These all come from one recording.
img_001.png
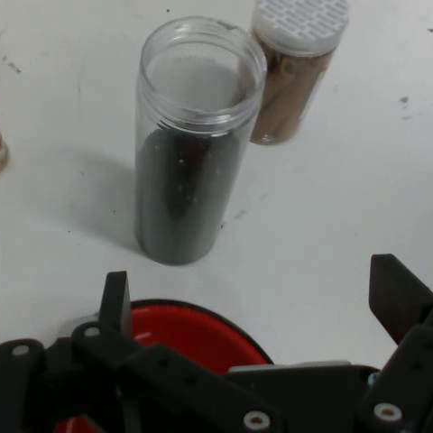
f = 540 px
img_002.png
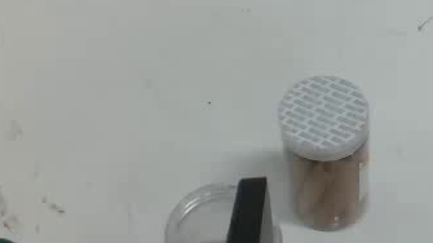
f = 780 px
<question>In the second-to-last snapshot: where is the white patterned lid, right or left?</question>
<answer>Right.</answer>
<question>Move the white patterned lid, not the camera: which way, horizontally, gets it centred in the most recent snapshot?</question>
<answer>Left.</answer>
